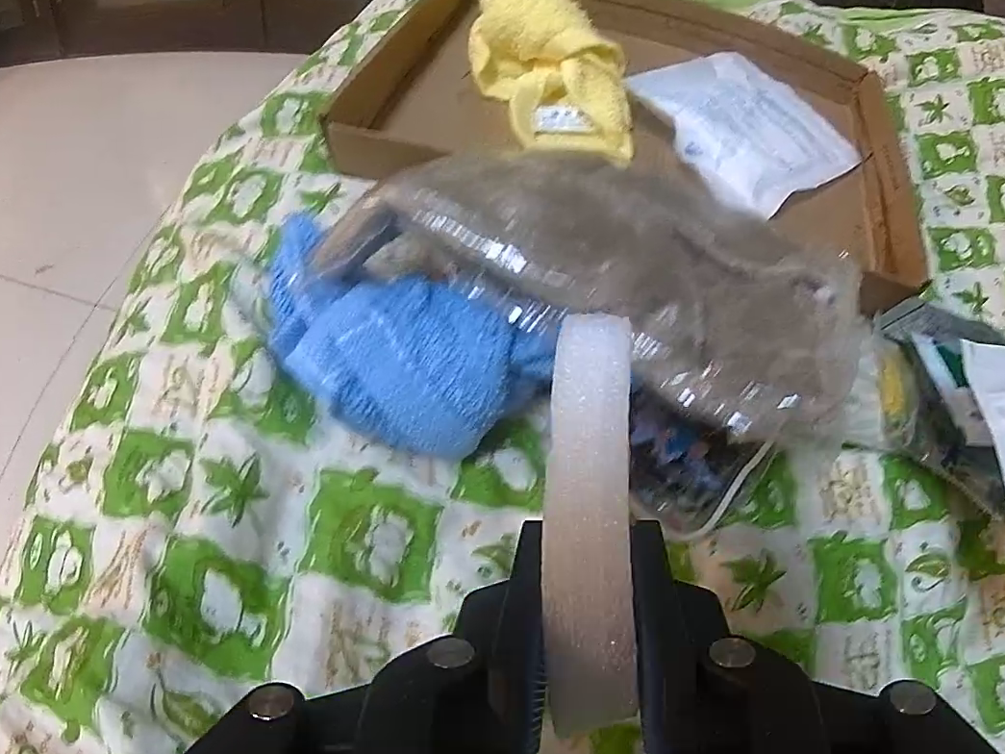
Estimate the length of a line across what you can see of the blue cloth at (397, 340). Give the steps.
Physical size ≈ 4.9 cm
Opposite edges: (356, 429), (427, 279)
Apparent size = √((427 - 356)² + (429 - 279)²) = 166 px
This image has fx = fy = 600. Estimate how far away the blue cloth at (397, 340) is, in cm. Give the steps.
Distance from the camera = focal length × physical size / apparent size = 600 × 4.9 / 166 = 17.7 cm
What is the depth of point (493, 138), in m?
0.28
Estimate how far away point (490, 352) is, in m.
0.17
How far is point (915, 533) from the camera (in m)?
0.23
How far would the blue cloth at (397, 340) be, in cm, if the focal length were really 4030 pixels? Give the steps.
Distance from the camera = focal length × physical size / apparent size = 4030 × 4.9 / 166 = 119.0 cm
